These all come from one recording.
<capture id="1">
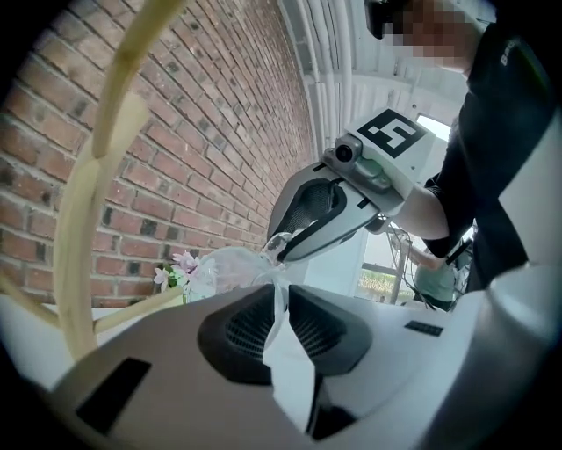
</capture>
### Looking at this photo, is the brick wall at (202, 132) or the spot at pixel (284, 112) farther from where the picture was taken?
the spot at pixel (284, 112)

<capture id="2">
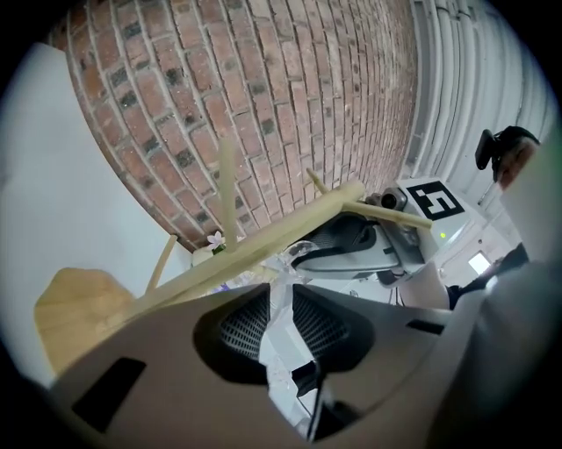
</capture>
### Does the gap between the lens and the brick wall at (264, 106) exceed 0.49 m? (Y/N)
N

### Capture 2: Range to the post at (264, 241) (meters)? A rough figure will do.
0.10 m

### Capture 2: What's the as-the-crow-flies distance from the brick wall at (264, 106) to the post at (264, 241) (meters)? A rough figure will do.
0.37 m

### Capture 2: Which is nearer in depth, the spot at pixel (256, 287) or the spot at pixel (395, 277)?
the spot at pixel (256, 287)

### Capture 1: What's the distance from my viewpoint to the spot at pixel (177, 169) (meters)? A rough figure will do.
0.31 m

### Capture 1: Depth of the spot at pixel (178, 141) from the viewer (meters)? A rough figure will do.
0.29 m

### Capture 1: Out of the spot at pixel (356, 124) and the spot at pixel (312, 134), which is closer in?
the spot at pixel (356, 124)

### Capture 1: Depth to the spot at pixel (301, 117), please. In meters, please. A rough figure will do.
1.10 m

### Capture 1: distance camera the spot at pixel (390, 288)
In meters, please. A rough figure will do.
2.20 m

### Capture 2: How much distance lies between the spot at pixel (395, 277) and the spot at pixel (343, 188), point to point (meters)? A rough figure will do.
0.12 m

